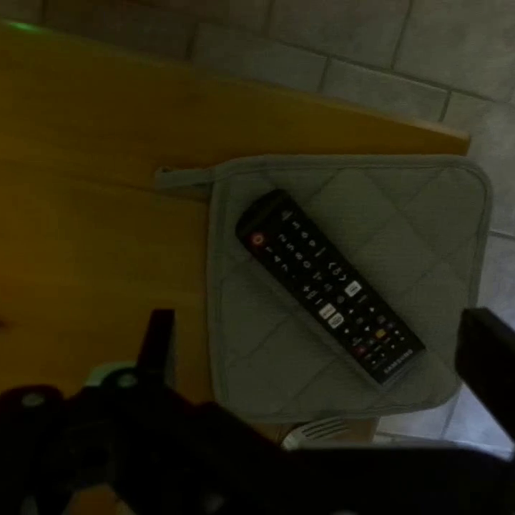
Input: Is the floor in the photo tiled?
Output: Yes, it is tiled.
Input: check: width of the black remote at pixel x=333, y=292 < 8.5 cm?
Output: yes
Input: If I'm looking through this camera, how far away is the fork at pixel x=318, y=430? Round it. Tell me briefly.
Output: Approximately 43 cm.
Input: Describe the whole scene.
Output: A black remote control lies on a grey quilted pot holder at the edge of a wooden surface, with the tines of a fork showing nearby. Pale floor tiles are visible beyond the wood, and dark gripper parts cover the bottom of the view. The lighting is dim.
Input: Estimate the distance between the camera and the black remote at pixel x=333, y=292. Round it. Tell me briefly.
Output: 37 cm.
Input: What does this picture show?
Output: It shows a dim view past a dark gripper of a remote control resting on a quilted pad on a wooden surface above a tiled floor.
